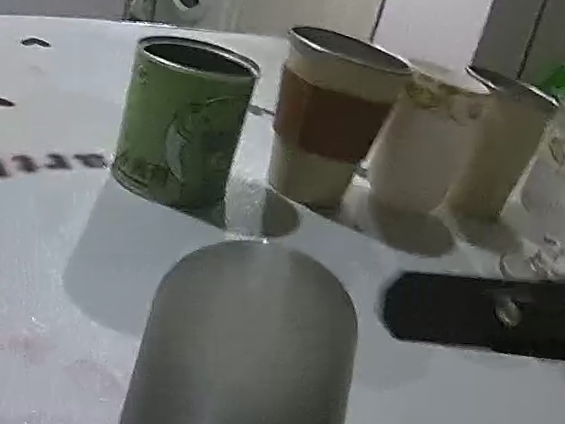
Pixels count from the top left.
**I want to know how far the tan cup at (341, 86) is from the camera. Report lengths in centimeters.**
38.2 cm

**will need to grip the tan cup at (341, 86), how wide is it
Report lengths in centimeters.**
6.4 cm

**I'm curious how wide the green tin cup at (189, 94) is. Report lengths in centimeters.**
6.7 cm

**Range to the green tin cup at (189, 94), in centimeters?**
35.6 cm

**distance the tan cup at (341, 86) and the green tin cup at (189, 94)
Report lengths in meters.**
0.094 m

